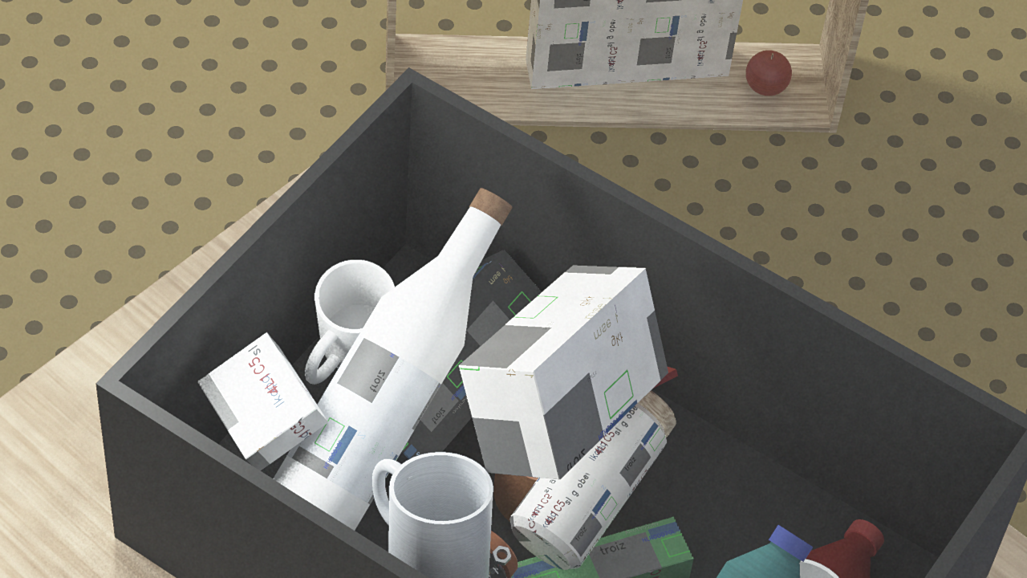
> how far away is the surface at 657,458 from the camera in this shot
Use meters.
2.16 metres
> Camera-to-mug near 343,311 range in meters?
2.14 metres
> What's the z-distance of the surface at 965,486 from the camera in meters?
2.03 metres
